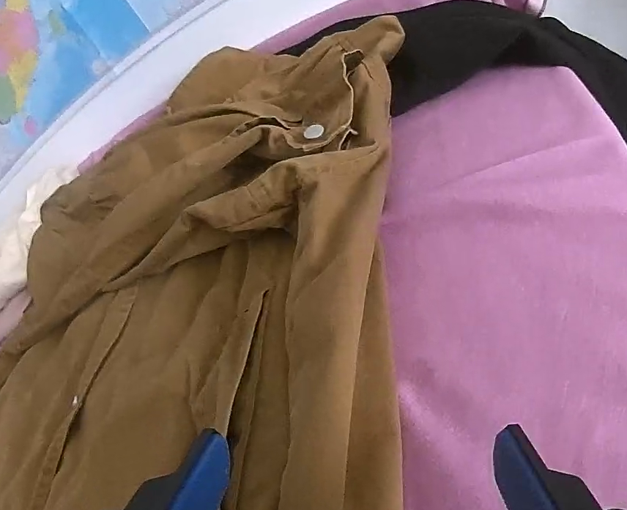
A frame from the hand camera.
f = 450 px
Does the spot at pixel column 333, row 453 appear closer to the camera than the spot at pixel column 110, row 159 in this picture? Reply YES or NO.
YES
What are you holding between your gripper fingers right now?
Nothing is held
Distance of the black garment at column 505, row 44 from the lens? No need to be exact.
About 27 cm
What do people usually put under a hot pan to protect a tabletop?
A trivet or heat mat
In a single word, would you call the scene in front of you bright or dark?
Bright
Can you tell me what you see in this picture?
A brown garment with a metal button lies on a pink fabric surface, with black fabric behind it and part of a colourful map at the upper left.
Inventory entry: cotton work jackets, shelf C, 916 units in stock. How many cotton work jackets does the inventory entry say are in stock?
The entry lists 916 units in stock.
